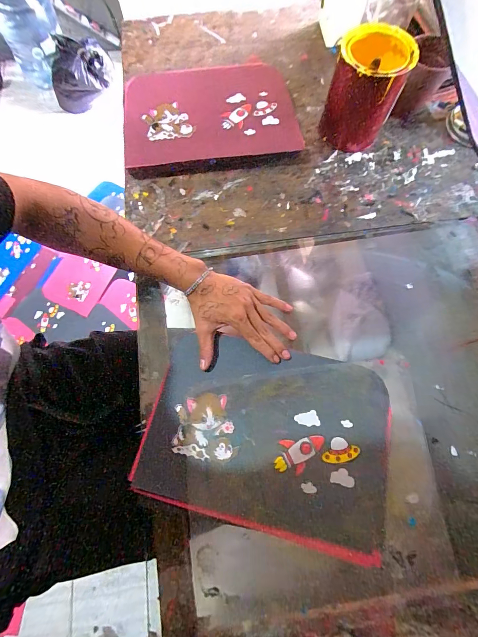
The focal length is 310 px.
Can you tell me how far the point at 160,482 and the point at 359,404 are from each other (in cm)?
27.9

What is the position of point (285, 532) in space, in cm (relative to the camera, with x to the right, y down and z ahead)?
(5.5, 26.0, 38.7)

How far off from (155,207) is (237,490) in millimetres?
452

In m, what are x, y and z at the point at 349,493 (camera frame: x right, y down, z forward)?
(0.137, 0.219, 0.399)

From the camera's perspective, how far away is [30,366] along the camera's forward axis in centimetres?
47.6

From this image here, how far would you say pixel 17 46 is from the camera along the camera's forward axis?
1.09 meters

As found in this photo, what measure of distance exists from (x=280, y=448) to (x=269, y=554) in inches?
4.69

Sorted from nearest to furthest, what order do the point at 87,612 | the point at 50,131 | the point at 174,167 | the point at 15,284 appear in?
the point at 174,167 → the point at 87,612 → the point at 15,284 → the point at 50,131

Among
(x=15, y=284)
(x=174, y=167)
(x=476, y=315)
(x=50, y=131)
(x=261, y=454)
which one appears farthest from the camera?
(x=50, y=131)

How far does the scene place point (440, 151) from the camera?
565 millimetres

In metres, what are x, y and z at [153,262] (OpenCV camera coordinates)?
(-0.117, -0.076, 0.420)

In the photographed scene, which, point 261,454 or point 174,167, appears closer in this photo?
point 261,454

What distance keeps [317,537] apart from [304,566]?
34 mm

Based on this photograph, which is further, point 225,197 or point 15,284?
point 15,284

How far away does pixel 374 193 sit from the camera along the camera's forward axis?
54.5 centimetres

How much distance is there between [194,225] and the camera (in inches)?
20.53

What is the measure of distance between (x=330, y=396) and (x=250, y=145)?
44.0cm

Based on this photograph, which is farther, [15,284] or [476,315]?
[15,284]

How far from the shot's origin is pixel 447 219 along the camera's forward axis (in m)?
0.53

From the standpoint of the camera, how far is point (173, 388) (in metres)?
0.44

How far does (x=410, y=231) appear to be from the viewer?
526 millimetres

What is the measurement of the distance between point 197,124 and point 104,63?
3.050ft

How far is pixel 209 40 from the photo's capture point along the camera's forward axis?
2.090 ft
